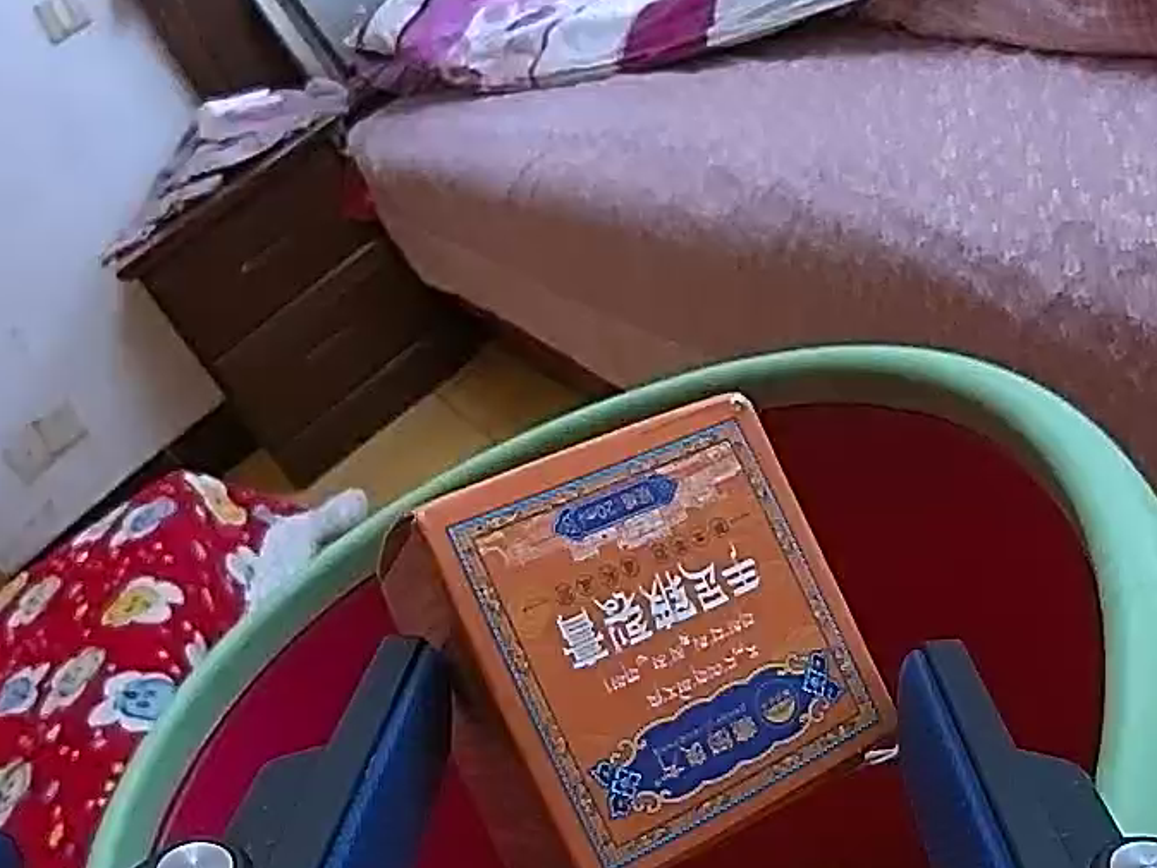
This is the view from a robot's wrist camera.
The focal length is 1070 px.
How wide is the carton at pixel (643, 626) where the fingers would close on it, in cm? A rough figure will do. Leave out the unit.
5

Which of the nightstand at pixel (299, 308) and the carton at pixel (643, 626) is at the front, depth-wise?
carton

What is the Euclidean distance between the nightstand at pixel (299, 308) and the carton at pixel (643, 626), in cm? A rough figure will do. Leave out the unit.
176

